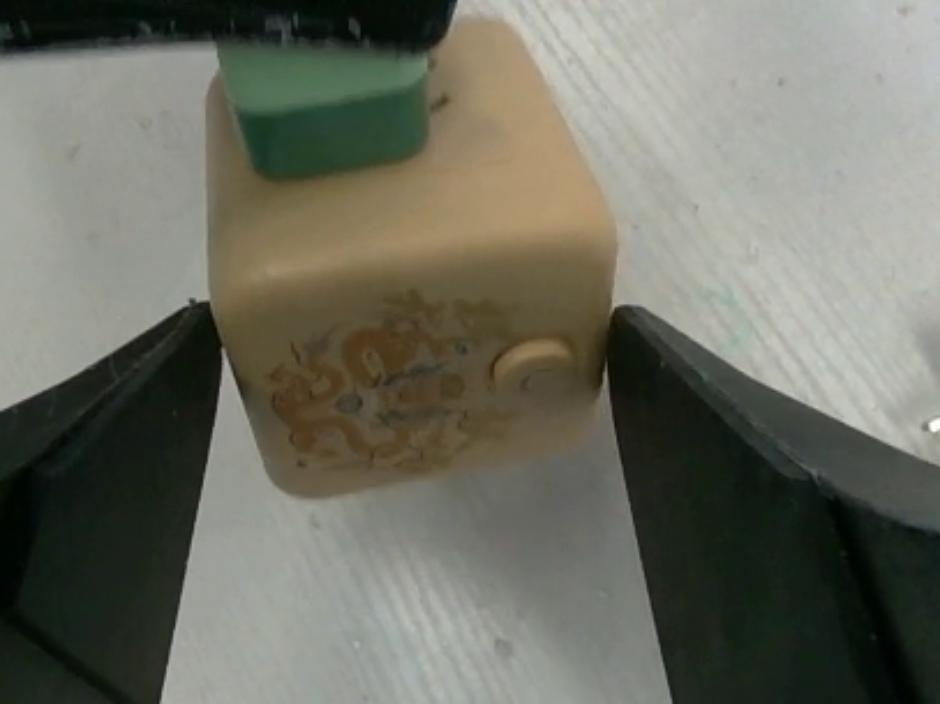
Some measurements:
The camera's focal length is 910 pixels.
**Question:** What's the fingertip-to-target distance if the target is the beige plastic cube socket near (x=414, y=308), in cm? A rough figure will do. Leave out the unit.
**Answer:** 3

